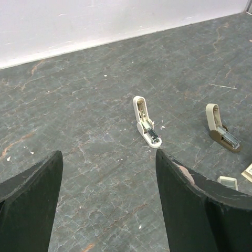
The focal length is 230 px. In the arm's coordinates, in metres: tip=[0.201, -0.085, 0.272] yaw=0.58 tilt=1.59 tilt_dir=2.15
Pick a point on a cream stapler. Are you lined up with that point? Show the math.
Cream stapler: pixel (145, 121)
Going straight down, the gripper lands at: (115, 249)
Error right in the picture ~ 0.070 m
Error up in the picture ~ 0.236 m
Picture right, in the arm's axes = (cos(yaw), sin(yaw)) = (cos(0.58), sin(0.58)) = (0.836, 0.548)
Picture up, in the arm's axes = (-sin(yaw), cos(yaw)) = (-0.548, 0.836)
Move = error right * picture right + error up * picture up = 0.070 * (0.836, 0.548) + 0.236 * (-0.548, 0.836) = (-0.071, 0.236) m
Target = tip + move = (0.201, -0.085) + (-0.071, 0.236) = (0.130, 0.151) m
Distance to move = sqrt((-0.071)**2 + 0.236**2) = 0.246 m
Lined up (within 0.02 m)? 0.246 >= 0.02, so no
